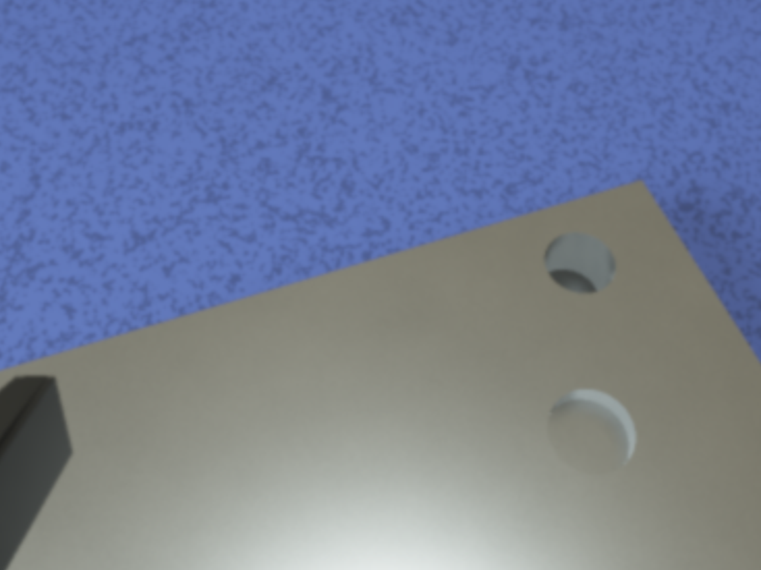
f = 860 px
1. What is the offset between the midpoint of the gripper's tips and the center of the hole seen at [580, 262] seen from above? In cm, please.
7
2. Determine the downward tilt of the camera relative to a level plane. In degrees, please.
60
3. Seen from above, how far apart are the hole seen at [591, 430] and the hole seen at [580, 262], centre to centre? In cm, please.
4
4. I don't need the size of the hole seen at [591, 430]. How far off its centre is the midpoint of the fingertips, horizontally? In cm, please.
4
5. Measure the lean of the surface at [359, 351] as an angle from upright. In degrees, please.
90
